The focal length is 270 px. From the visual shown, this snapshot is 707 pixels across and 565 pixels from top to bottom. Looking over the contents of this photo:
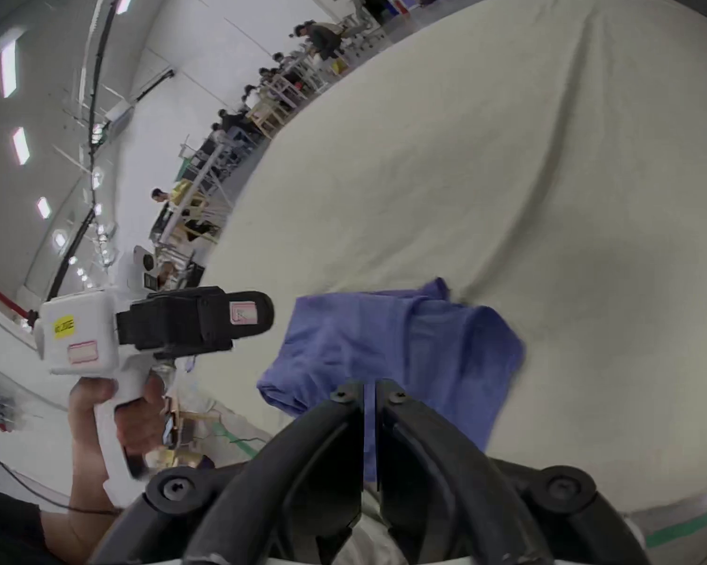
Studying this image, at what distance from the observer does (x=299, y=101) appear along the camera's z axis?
4798 millimetres

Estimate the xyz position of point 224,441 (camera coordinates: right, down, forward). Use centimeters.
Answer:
(-81.4, 100.1, 137.6)

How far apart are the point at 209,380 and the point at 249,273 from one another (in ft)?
1.04

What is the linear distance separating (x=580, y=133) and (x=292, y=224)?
24.04 inches

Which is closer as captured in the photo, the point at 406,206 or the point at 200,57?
the point at 406,206

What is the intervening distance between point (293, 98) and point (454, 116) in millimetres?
5818

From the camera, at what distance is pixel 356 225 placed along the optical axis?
45.1cm

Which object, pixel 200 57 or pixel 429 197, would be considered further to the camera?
pixel 200 57

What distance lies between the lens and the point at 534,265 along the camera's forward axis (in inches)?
8.68

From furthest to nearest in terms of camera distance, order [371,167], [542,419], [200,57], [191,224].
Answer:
1. [200,57]
2. [191,224]
3. [371,167]
4. [542,419]

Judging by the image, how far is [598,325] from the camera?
0.16 m

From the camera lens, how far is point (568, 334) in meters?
0.18

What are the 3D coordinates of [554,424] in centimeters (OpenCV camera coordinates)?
(15.8, 11.8, 15.5)

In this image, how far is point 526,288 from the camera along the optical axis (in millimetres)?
219

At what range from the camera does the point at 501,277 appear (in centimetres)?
24.2

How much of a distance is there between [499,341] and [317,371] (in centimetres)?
21.8

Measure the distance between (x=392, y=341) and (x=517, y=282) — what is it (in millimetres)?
144

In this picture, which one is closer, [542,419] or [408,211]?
[542,419]

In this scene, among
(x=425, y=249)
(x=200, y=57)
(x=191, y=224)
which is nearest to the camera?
(x=425, y=249)

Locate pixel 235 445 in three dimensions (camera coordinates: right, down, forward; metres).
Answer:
(-0.696, 0.960, 1.298)

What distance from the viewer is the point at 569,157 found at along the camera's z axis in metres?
0.22

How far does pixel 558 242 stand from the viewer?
8.22 inches

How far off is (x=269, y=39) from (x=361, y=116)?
745.1 centimetres
